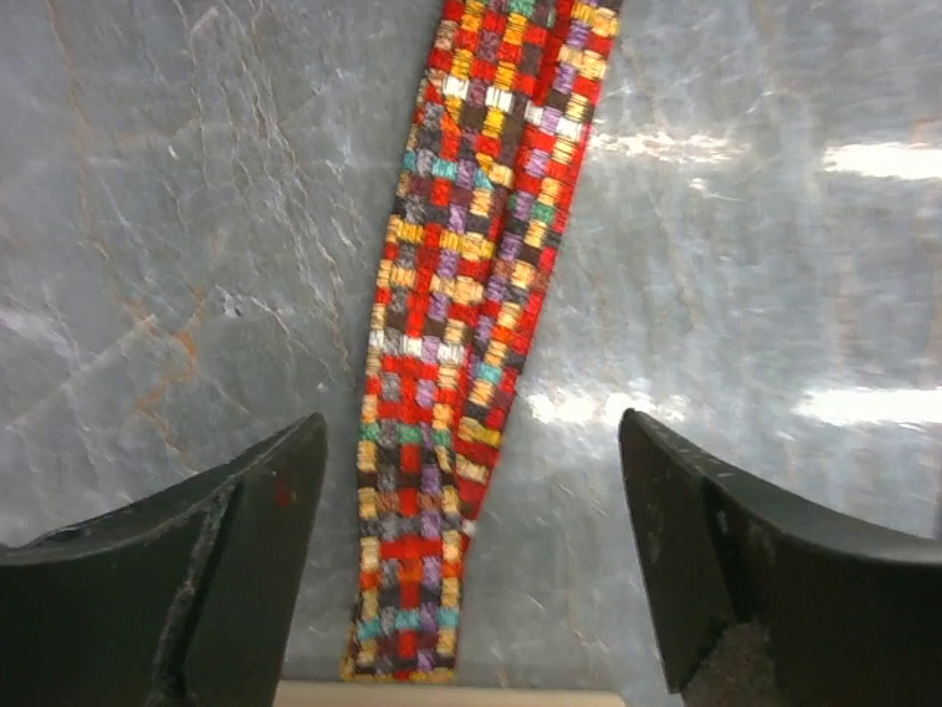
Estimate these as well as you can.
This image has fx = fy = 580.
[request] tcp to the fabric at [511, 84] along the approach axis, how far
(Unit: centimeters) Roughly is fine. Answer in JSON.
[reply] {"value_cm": 10}
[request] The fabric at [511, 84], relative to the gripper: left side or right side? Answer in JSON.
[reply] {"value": "right"}
